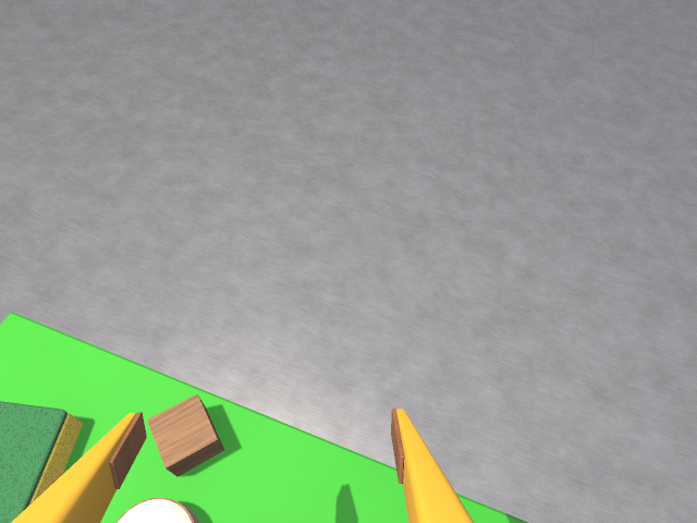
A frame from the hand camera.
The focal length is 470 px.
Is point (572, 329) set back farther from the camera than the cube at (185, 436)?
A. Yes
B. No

A

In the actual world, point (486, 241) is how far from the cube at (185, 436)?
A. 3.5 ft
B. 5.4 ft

A

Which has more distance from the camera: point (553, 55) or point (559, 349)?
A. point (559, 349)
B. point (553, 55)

B

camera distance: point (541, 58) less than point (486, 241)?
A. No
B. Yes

A

